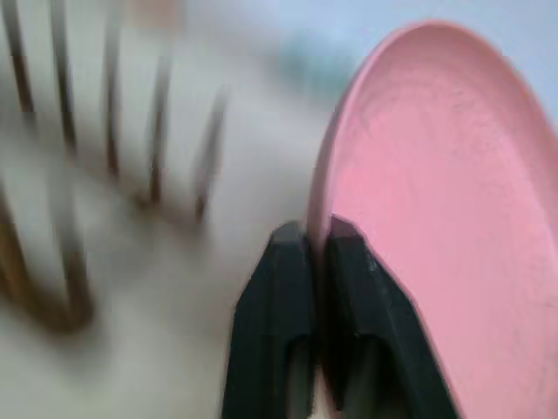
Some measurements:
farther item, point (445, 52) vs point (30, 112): point (30, 112)
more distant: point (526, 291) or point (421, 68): point (526, 291)
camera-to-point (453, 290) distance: 6 inches
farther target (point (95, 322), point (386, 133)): point (95, 322)
